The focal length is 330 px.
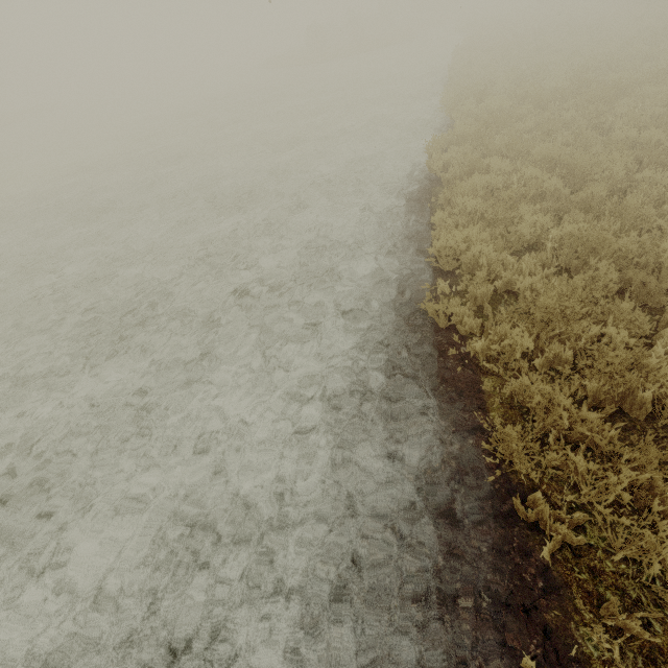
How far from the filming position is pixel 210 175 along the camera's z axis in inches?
460

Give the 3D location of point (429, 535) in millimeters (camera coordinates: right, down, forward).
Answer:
(823, 1740, 2877)

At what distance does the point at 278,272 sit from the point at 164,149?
46.7 ft

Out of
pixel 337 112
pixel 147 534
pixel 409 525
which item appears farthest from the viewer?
pixel 337 112

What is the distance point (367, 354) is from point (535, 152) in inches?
229

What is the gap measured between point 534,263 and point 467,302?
107 centimetres

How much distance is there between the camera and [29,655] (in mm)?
2859

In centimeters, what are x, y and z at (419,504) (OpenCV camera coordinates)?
(79, 158, 309)

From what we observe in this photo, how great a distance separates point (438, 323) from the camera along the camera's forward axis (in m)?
4.45

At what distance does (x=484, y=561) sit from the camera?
266cm

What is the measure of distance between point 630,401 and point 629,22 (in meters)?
23.8

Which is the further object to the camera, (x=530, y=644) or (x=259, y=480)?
(x=259, y=480)

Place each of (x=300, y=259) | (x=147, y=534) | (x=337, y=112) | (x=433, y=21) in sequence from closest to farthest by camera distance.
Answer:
(x=147, y=534)
(x=300, y=259)
(x=337, y=112)
(x=433, y=21)

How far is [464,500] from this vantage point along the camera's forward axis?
9.87ft

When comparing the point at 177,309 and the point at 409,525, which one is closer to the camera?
the point at 409,525

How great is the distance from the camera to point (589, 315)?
403 cm

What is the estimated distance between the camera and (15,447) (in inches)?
177

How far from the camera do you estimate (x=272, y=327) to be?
530cm

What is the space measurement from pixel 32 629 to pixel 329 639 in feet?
8.88

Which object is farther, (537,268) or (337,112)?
(337,112)

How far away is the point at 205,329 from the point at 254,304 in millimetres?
910
